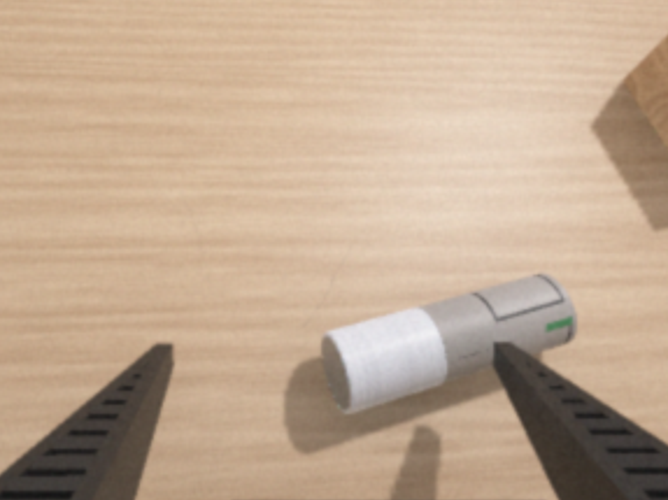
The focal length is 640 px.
(1) How far apart are the battery located at x=443, y=340 and the spot at pixel x=189, y=12 in real space, point to point in meters?
Solution: 0.146 metres
(2) How far apart are the spot at pixel x=627, y=22 and the spot at pixel x=19, y=412 in real space, point to point in meters?
Solution: 0.274 metres
(3) How far apart are the spot at pixel x=501, y=154 and the spot at pixel x=336, y=229 in real space, point to point in meters?
Solution: 0.071 metres
(4) How far apart are the spot at pixel x=431, y=163 and the spot at pixel x=70, y=94 in real space, point to point in meters?
Solution: 0.125 metres
(5) What's the depth to the battery located at x=443, y=340 in meters?
Solution: 0.177 metres
